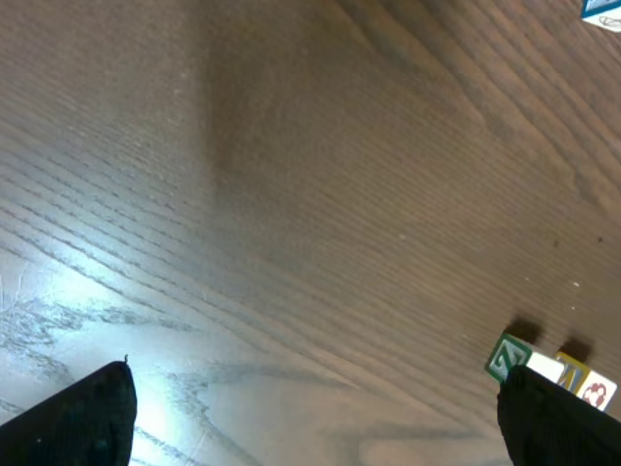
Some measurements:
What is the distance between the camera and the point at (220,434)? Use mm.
262 mm
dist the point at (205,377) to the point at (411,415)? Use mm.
140 mm
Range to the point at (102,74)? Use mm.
209 mm
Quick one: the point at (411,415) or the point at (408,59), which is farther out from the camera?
the point at (411,415)
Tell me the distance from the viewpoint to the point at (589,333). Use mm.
321 mm
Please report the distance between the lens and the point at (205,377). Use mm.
253 mm
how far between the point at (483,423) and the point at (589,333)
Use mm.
104 mm
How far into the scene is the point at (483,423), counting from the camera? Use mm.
312 mm
